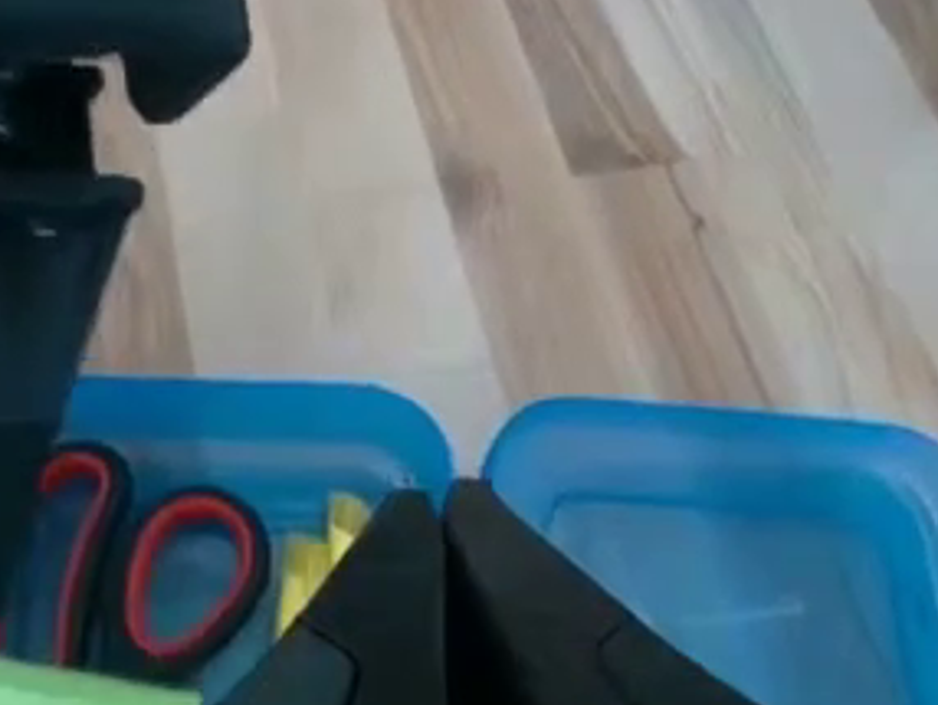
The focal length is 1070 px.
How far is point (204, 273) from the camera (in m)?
0.332
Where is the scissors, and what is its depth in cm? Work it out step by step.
Location: (129, 532)
Edges: (70, 553), (264, 587)
Apparent span = sqrt((264 - 70)^2 + (587 - 553)^2) = 197 px
Physical span: about 5.0 cm
Depth = focal length * physical span / apparent span = 1070 * 5.0 / 197 = 27.2 cm
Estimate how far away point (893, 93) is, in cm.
37.1
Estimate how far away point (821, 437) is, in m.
0.295
